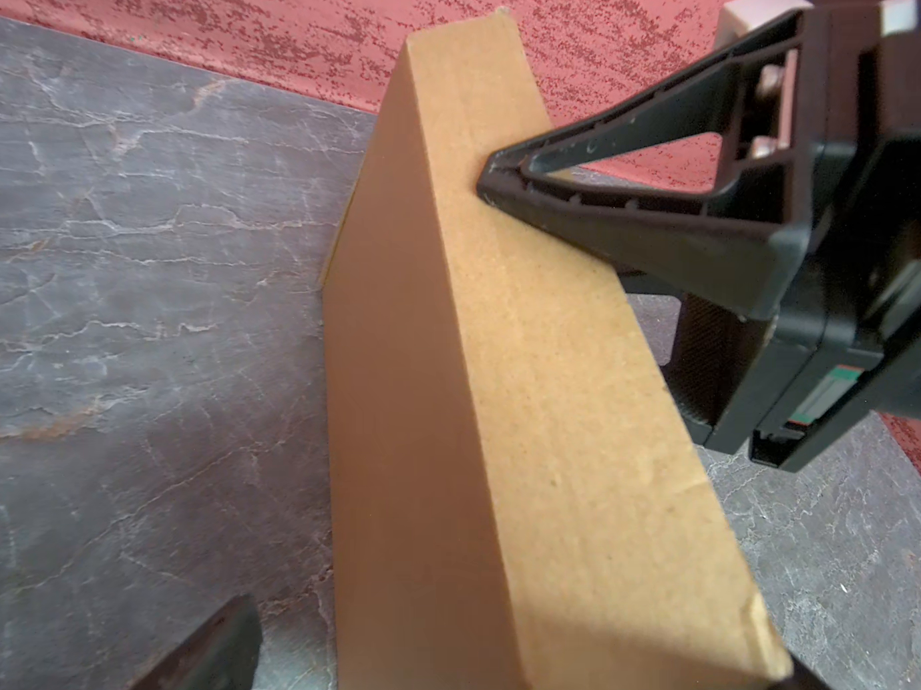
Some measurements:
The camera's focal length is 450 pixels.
To be in line with the box @ (547, 592), the fingertips should slide 14 mm to the right.
To line the gripper up with the box @ (547, 592) in its own frame, it must move 17 mm up.
